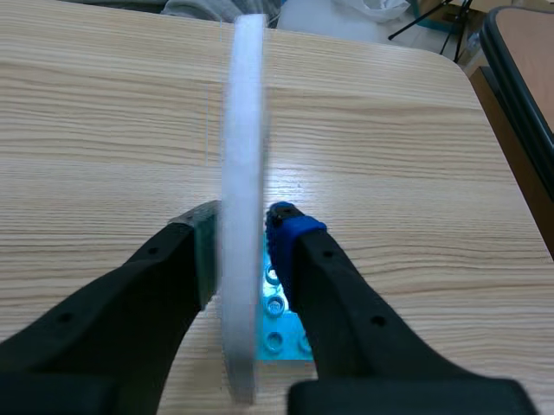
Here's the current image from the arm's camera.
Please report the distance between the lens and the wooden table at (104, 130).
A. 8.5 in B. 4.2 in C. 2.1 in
A.

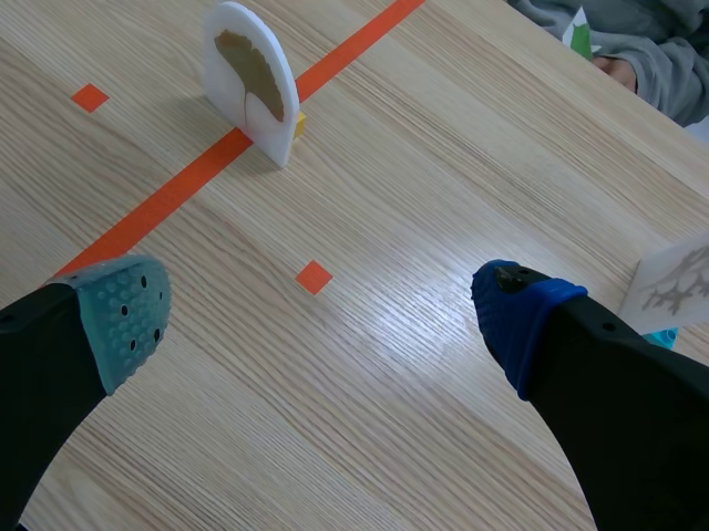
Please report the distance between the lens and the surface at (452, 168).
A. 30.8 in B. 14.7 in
B.

